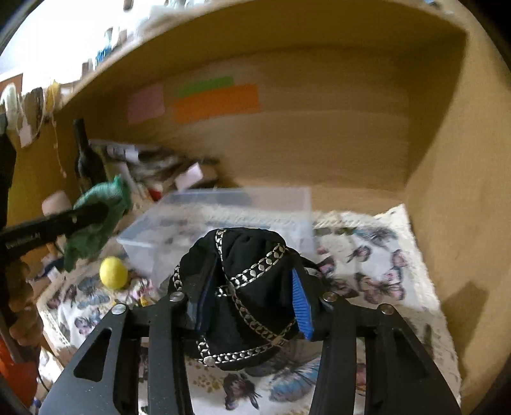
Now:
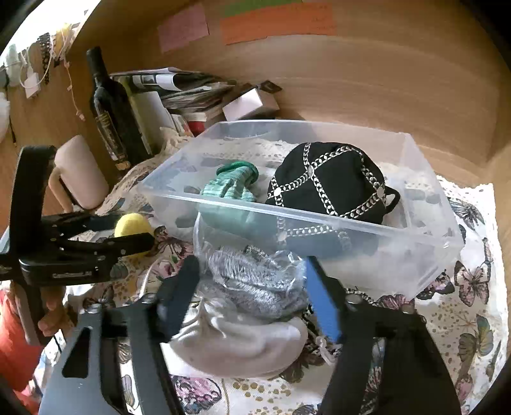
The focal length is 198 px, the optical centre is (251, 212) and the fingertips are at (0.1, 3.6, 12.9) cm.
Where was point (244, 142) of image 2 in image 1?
[190, 207]
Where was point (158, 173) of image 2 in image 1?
[129, 230]
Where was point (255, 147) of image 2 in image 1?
[198, 210]
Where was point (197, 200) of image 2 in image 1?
[157, 249]
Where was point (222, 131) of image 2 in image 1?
[174, 198]
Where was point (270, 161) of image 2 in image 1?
[209, 220]
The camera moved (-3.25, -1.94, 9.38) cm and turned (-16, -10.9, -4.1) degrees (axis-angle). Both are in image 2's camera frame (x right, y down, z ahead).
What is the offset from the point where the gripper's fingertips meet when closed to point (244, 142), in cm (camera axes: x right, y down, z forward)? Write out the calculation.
Same point in image 1: (190, 207)
Lens distortion: too large to triangulate
Depth ≈ 28.7 cm
Right of the camera ≈ -1.1 cm
Down from the camera ≈ -10.6 cm
Offset = (right, down, depth) − fingertips = (-1.1, -10.6, 28.7) − (0.1, 3.6, 12.9) = (-1.2, -14.2, 15.8) cm
Between the fingers? no
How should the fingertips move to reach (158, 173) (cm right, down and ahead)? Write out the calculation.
Same point in image 1: (129, 230)
Lens distortion: too large to triangulate
Depth ≈ 18.0 cm
Right of the camera ≈ -9.3 cm
Down from the camera ≈ -3.9 cm
Offset = (right, down, depth) − fingertips = (-9.3, -3.9, 18.0) − (0.1, 3.6, 12.9) = (-9.4, -7.5, 5.1) cm
Between the fingers? no
